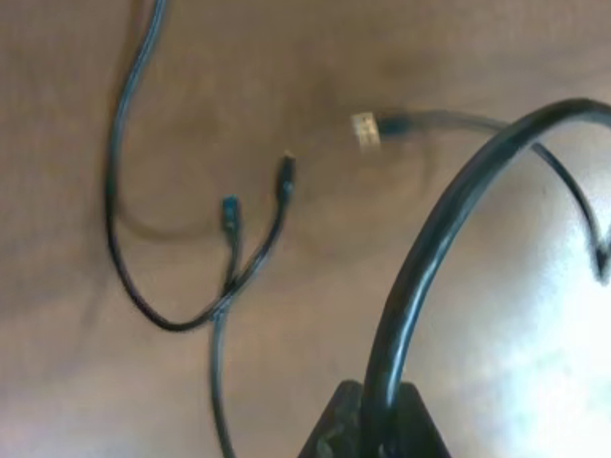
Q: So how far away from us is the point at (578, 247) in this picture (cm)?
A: 37.0 cm.
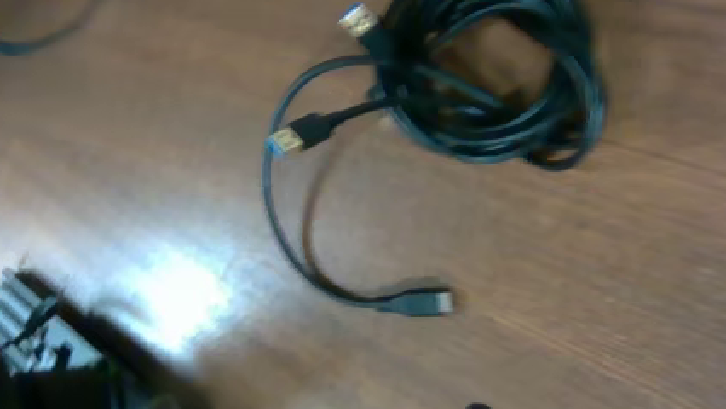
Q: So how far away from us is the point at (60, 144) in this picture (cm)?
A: 51.4 cm.
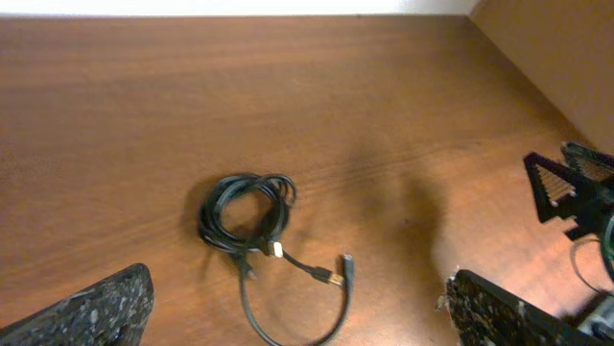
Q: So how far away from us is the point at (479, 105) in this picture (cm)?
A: 71.7 cm.
